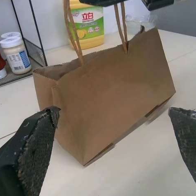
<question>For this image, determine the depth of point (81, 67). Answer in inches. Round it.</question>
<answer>about 8 inches</answer>
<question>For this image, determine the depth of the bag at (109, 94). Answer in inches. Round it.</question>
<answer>about 9 inches</answer>
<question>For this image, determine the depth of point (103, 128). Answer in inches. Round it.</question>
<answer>about 9 inches</answer>
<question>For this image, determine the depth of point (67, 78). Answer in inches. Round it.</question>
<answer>about 7 inches</answer>
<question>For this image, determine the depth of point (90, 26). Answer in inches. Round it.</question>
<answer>about 24 inches</answer>
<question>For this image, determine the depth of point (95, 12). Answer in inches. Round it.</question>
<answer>about 23 inches</answer>
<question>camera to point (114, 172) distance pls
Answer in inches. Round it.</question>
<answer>about 9 inches</answer>
